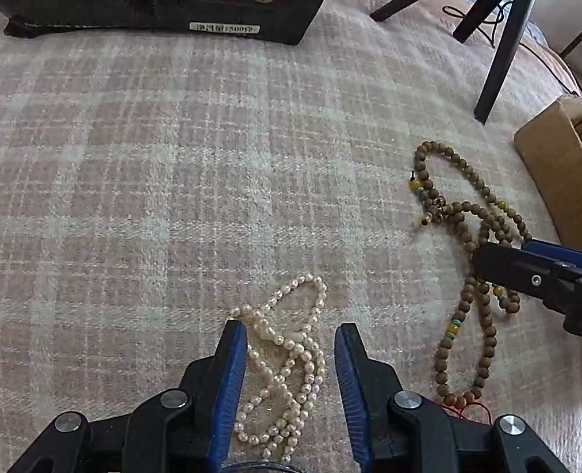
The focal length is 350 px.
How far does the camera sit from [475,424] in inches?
2.73

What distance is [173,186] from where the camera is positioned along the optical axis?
0.160 metres

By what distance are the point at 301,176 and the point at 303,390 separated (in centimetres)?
10.4

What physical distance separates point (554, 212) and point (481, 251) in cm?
15.2

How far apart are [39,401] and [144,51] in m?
0.201

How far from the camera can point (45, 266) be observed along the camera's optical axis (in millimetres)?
128

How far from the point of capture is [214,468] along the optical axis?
0.212ft

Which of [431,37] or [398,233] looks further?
[431,37]

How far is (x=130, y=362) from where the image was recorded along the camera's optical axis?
12.6cm

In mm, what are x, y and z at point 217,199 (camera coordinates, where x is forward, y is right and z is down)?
(164, -35, -18)

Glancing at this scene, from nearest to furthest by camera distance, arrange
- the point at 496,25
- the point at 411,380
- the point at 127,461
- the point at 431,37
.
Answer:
the point at 127,461 < the point at 411,380 < the point at 431,37 < the point at 496,25

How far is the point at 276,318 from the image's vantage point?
0.496 feet

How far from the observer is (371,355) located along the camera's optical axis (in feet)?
0.511

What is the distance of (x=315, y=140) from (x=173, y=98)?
0.273ft

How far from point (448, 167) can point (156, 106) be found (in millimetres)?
187

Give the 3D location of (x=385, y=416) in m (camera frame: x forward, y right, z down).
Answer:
(0.073, 0.022, 0.042)

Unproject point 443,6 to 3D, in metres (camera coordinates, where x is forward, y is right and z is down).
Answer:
(0.342, 0.188, -0.285)

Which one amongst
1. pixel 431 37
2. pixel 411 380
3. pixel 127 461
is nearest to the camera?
pixel 127 461

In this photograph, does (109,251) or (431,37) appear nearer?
(109,251)

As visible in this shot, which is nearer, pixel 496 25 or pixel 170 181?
pixel 170 181

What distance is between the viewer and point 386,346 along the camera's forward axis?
16.0 cm

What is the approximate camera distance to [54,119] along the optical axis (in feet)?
0.505
